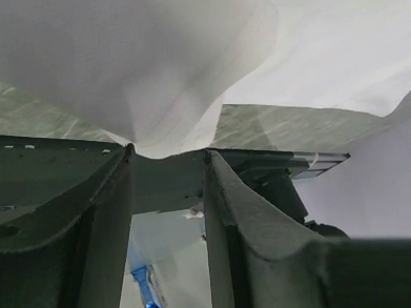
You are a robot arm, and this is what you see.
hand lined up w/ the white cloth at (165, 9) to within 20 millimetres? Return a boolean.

False

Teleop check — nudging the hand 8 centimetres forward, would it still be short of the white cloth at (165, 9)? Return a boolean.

False

